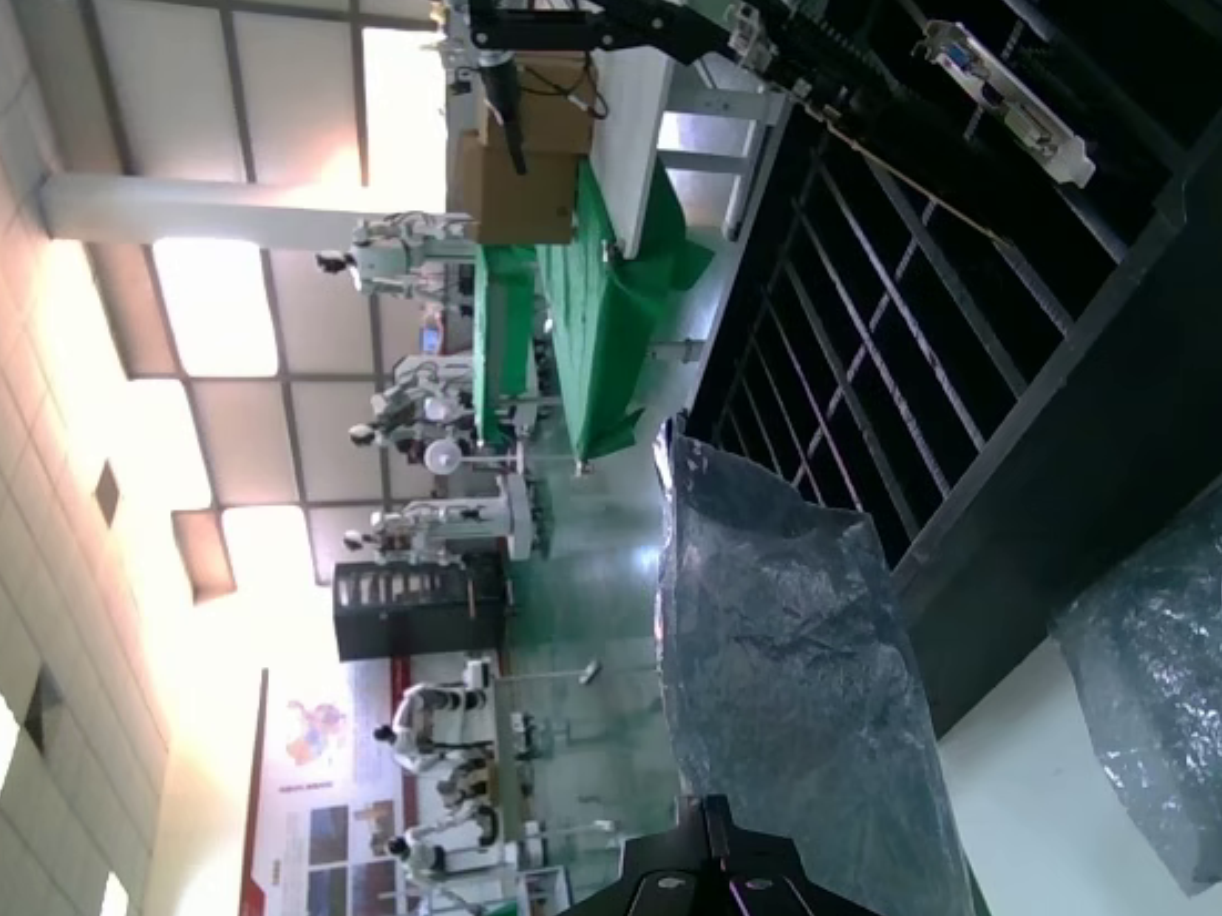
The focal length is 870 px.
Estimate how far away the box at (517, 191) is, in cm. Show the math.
Actual size ≈ 27.3 cm
Opposite edges: (457, 185), (574, 197)
Size in the image = √((574 - 457)² + (197 - 185)²) = 118 px
Distance = focal length × actual size / size in the image = 870 × 27.3 / 118 = 201.3 cm
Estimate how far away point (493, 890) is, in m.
6.840
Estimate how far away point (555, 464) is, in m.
6.266
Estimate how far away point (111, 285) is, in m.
6.324
